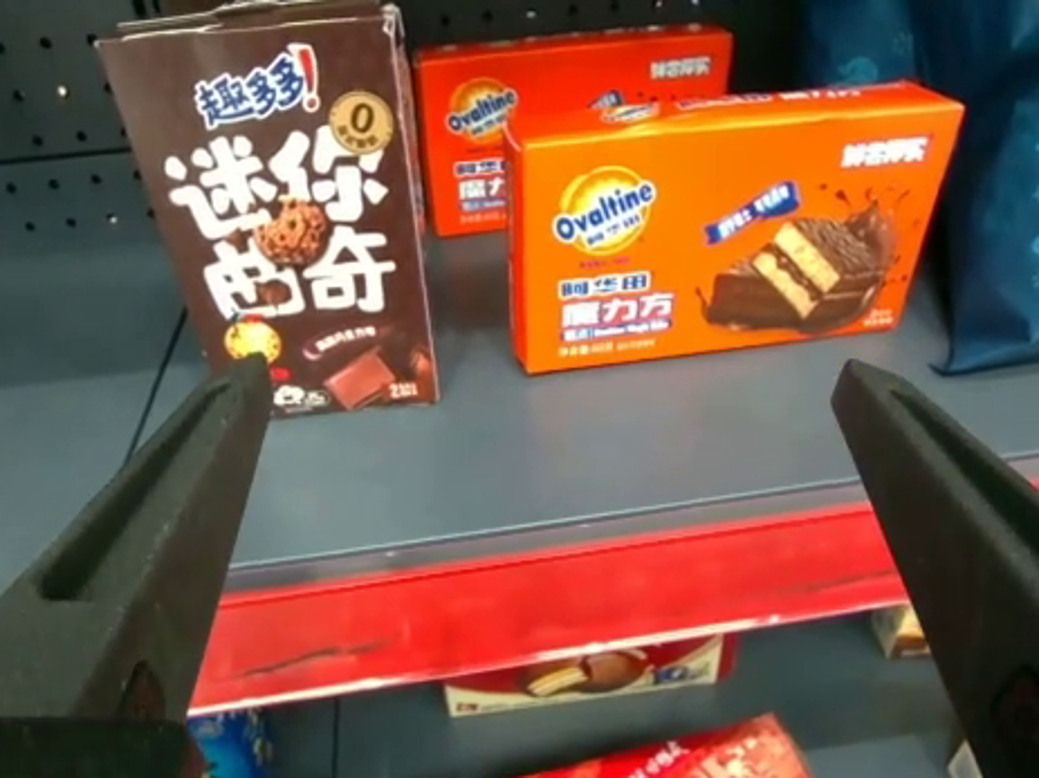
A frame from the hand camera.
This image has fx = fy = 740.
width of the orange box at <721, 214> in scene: 10.4 cm.
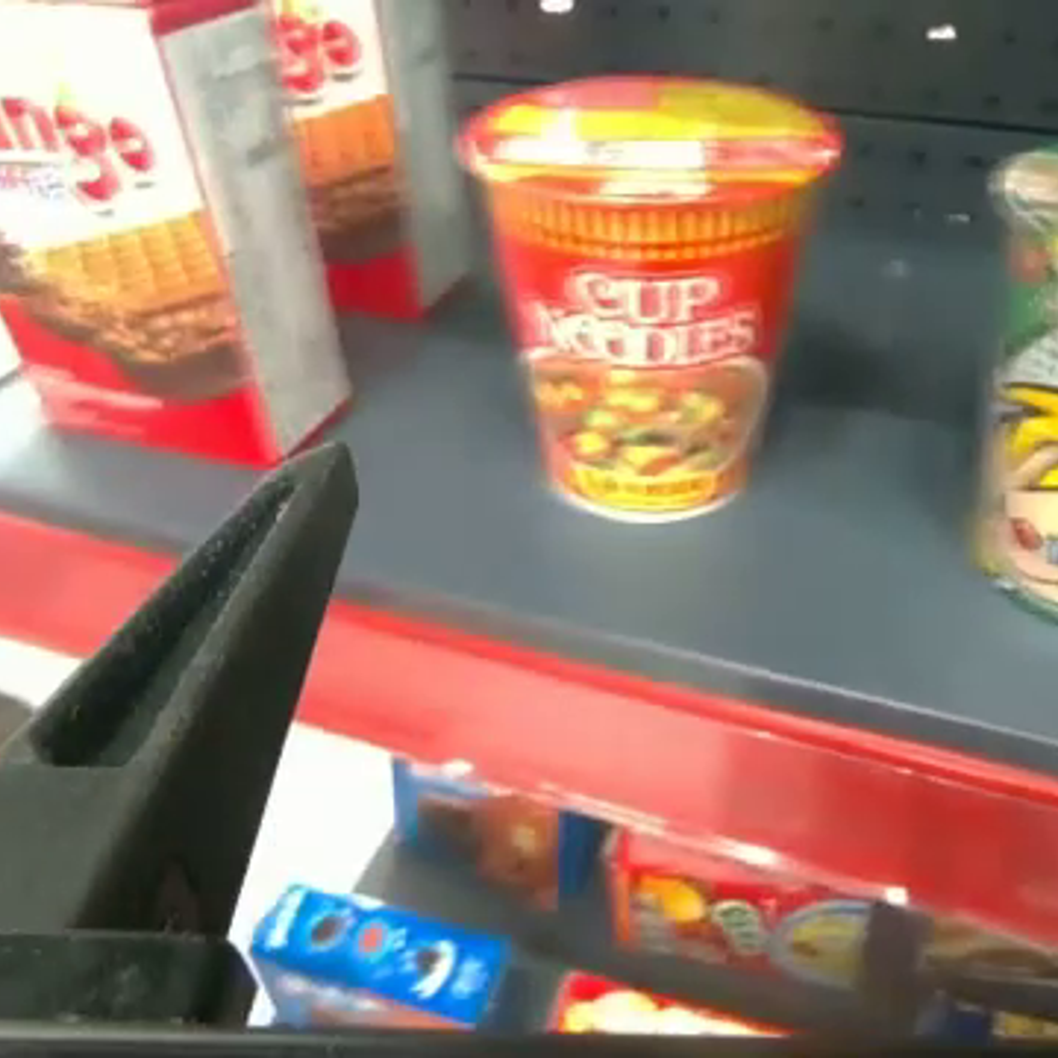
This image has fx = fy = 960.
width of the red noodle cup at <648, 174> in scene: 7.6 cm.
